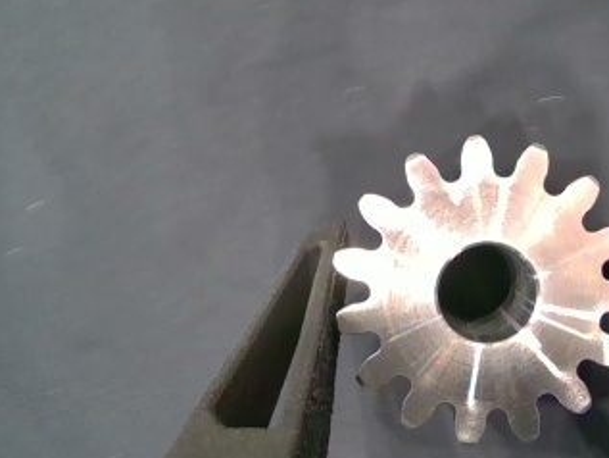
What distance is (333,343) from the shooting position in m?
0.100

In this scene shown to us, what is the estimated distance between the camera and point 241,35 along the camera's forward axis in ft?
0.439

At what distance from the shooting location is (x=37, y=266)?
149 millimetres

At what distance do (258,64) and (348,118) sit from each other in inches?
0.84

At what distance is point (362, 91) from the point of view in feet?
0.427

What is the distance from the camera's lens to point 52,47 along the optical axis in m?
0.142

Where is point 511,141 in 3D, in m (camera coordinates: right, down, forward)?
(0.043, -0.018, 0.125)

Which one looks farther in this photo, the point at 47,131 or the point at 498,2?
the point at 47,131

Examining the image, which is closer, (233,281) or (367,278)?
(367,278)

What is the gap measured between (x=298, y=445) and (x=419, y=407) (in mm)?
29

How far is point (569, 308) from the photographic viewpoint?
0.300ft

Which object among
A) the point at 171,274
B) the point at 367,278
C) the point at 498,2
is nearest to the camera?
the point at 367,278

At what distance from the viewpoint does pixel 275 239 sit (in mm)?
137

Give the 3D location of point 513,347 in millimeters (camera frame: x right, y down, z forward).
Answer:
(33, 18, 92)

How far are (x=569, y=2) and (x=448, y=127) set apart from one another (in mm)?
35

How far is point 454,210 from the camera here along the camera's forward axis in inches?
3.80

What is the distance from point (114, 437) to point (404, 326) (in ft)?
0.283

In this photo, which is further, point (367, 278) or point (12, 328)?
point (12, 328)

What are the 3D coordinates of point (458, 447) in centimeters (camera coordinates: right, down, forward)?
(3.5, 5.0, 13.5)

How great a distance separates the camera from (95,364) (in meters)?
0.149

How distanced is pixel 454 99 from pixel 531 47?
0.019 meters

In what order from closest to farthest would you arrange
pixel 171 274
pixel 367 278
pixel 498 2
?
pixel 367 278, pixel 498 2, pixel 171 274

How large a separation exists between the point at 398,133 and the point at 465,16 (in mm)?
27
